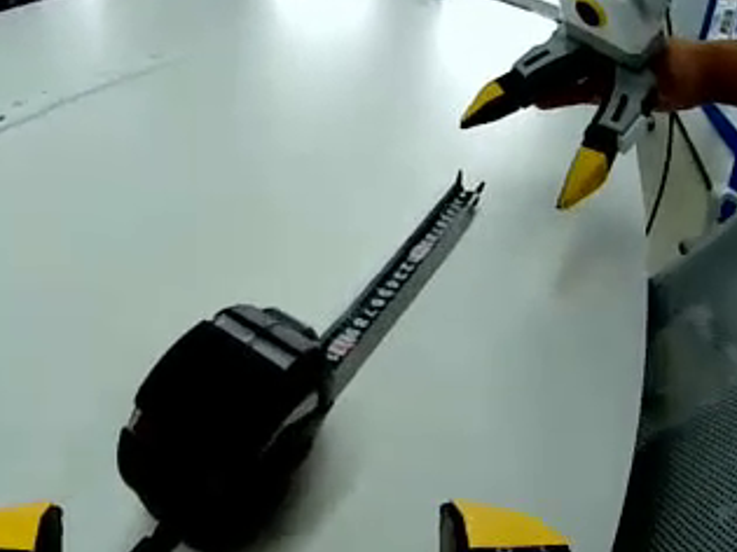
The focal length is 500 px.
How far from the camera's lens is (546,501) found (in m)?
0.222

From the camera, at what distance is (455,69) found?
747 millimetres

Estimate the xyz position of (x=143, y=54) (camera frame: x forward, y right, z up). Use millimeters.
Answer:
(571, -292, 305)

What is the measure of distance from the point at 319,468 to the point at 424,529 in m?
0.056

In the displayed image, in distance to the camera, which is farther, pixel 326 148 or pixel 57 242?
pixel 326 148

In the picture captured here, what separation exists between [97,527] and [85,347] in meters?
0.102

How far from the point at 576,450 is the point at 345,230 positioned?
21.3 centimetres

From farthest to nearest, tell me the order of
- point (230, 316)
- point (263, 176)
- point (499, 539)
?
point (263, 176), point (230, 316), point (499, 539)

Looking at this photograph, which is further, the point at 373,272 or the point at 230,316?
the point at 373,272

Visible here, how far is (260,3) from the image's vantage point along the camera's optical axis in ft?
2.963

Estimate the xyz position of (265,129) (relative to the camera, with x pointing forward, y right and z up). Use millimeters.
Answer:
(446, -94, 139)

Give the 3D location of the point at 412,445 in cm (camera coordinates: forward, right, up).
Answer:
(23.2, 2.4, -8.2)

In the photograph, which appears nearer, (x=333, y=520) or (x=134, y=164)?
(x=333, y=520)

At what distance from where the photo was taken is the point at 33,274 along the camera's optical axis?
0.253 metres

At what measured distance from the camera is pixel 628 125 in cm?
33.4

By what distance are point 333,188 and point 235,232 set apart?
0.100 meters

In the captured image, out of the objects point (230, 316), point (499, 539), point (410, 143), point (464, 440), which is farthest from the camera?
point (410, 143)

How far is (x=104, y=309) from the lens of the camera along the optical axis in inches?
9.81

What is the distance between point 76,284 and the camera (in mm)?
257

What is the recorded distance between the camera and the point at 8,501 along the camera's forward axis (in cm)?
15.5

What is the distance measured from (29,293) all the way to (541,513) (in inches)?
12.18

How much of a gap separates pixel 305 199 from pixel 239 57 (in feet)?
1.152

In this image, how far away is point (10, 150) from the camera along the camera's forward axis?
348 mm
